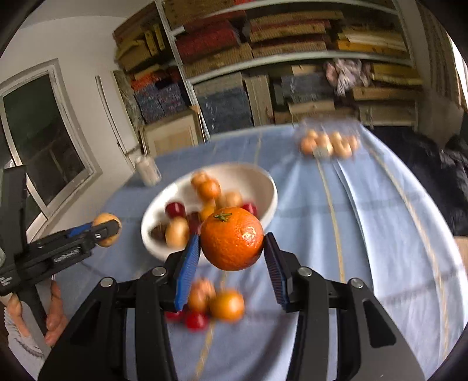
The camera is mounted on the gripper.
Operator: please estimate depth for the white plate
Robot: 351 mm
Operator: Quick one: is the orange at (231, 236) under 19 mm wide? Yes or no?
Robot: no
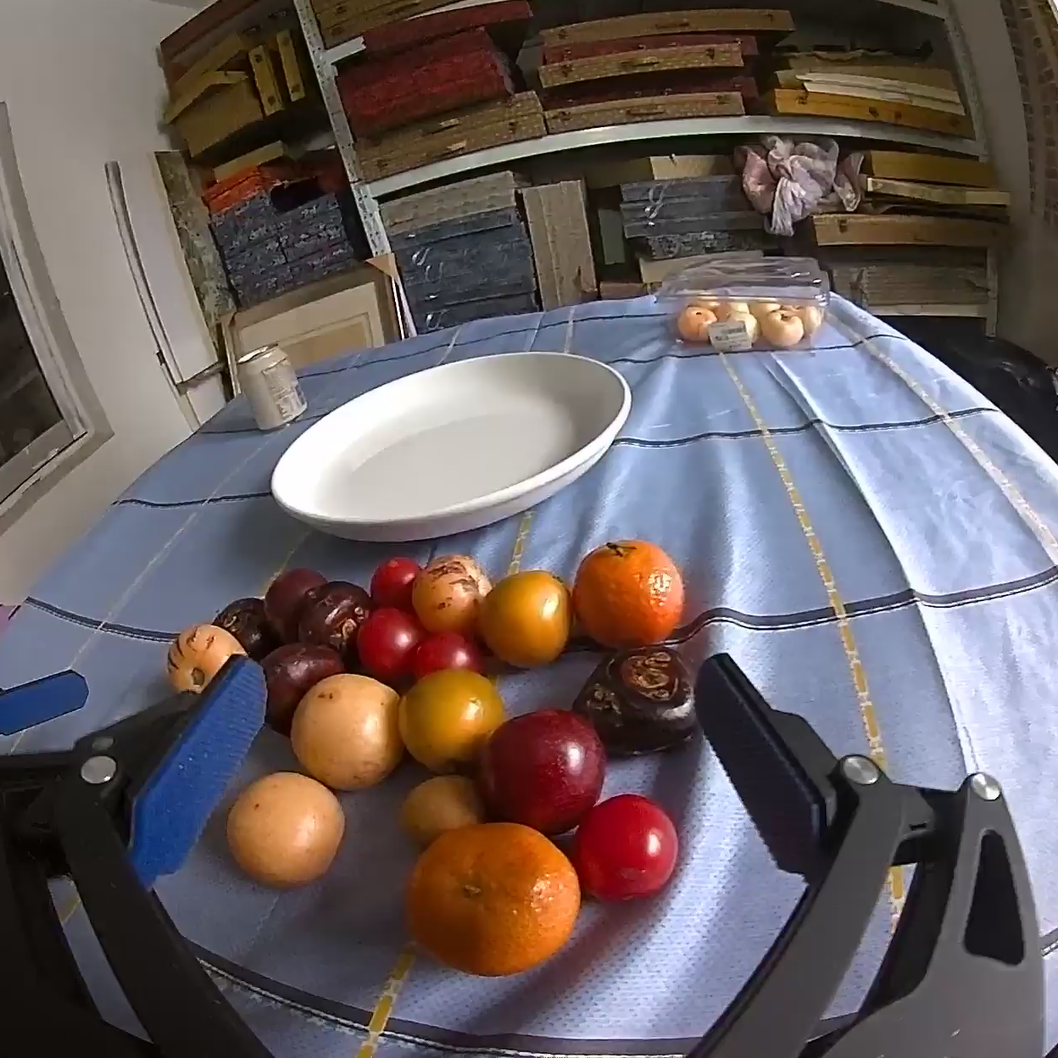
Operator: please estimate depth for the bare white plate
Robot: 382 mm
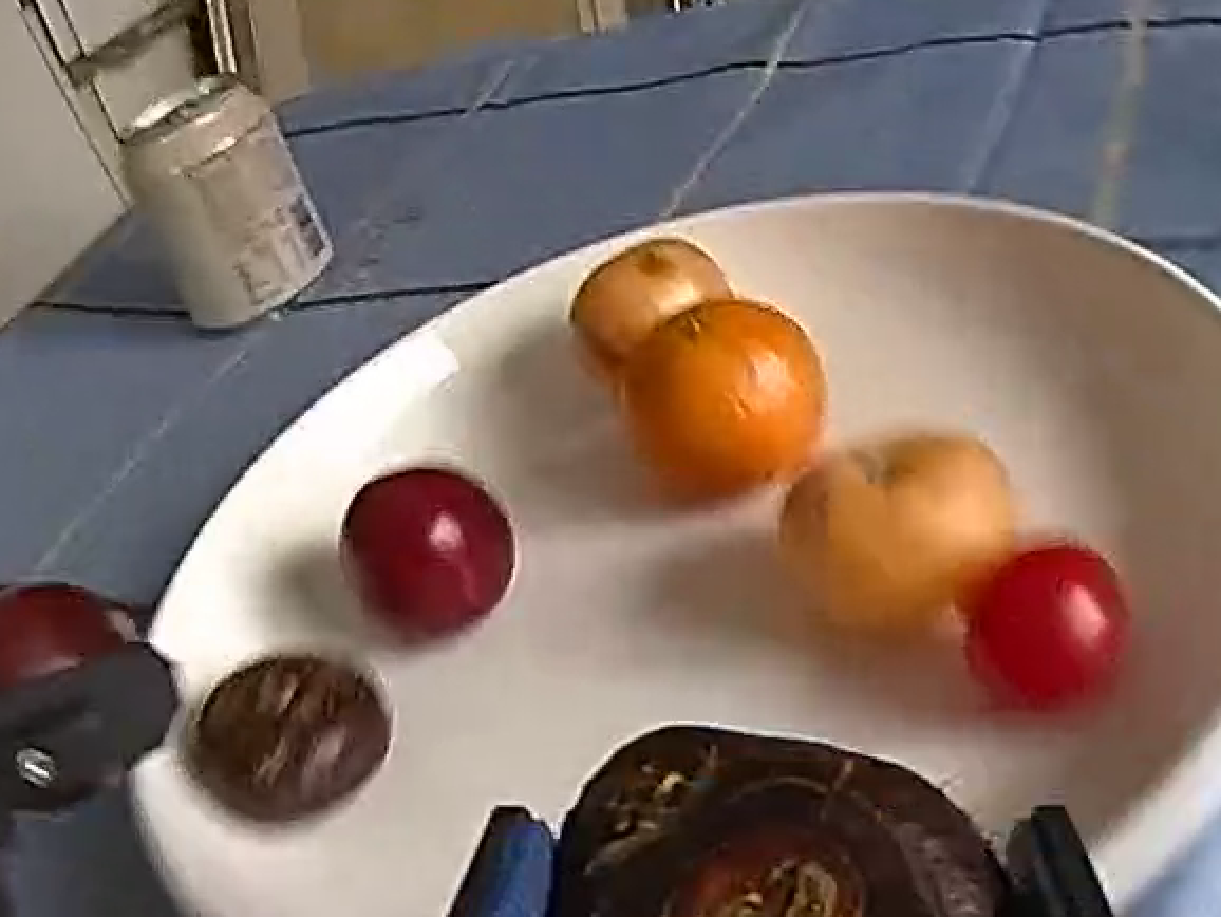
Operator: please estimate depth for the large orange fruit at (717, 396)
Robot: 288 mm
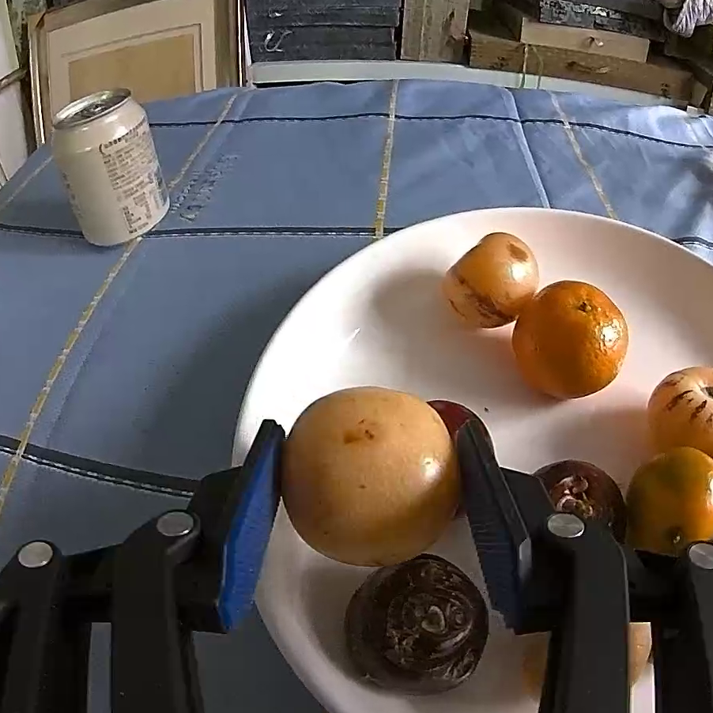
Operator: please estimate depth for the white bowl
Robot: 209 mm
